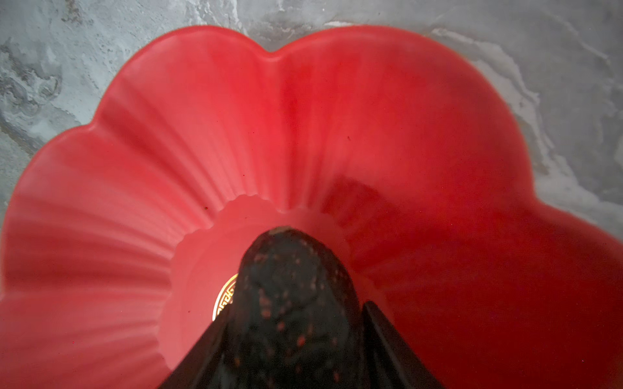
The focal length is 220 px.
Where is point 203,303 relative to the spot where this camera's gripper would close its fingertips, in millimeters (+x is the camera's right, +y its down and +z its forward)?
(-54, 12, 33)

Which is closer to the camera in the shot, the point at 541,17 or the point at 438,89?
the point at 438,89

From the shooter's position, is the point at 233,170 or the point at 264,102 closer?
the point at 264,102

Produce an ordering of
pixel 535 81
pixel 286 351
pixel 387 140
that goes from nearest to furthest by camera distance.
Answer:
pixel 286 351 → pixel 387 140 → pixel 535 81

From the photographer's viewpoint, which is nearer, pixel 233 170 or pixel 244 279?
pixel 244 279

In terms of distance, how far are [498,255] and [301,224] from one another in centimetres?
7.7

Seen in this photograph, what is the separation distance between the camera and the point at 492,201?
64 millimetres

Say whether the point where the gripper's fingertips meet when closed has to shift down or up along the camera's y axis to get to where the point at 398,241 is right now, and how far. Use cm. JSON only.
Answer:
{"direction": "up", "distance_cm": 3.0}

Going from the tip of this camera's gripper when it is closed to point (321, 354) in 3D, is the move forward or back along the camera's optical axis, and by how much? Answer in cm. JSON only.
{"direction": "back", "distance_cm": 3.5}

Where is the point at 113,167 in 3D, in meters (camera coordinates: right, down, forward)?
(-0.089, -0.011, 0.106)

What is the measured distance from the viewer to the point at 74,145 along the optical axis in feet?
0.325

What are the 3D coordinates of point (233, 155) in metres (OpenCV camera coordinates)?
(-0.032, -0.016, 0.109)

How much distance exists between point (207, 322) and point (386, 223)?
4.38 inches

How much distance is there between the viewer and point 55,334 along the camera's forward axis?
4.37 inches

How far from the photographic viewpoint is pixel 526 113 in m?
0.100

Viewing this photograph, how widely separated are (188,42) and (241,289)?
89mm

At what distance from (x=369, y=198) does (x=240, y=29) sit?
0.427 ft

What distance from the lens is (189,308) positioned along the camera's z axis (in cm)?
12.9

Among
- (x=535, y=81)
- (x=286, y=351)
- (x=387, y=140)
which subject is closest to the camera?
(x=286, y=351)

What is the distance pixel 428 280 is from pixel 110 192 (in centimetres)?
15.4

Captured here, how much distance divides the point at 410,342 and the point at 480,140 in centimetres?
8.6

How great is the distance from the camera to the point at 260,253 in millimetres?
72

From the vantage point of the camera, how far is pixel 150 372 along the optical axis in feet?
0.413

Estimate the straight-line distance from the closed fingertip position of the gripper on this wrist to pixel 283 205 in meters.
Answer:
0.049

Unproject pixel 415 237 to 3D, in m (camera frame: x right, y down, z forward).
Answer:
(0.047, 0.017, 0.086)

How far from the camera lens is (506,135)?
0.188ft

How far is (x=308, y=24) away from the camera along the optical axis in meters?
0.130
